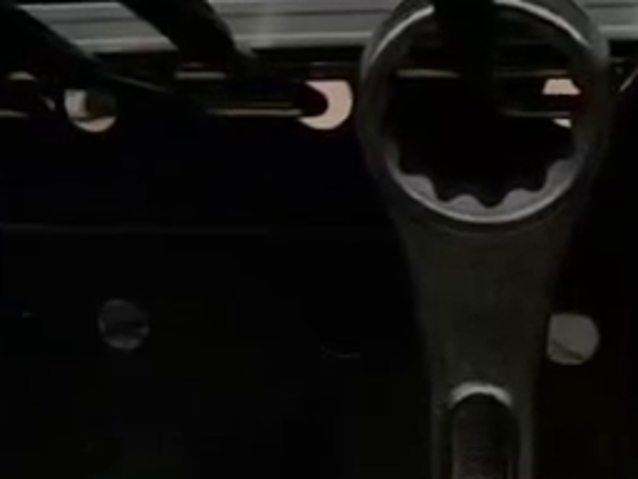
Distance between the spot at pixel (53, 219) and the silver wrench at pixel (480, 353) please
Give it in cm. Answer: 7.1
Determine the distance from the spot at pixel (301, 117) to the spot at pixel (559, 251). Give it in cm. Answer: 4.7
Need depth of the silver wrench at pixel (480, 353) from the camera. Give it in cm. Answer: 7.4
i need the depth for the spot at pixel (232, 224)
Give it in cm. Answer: 11.4
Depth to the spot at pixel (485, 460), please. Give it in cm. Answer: 7.6
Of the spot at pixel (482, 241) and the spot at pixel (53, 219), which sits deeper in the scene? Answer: spot at pixel (53, 219)
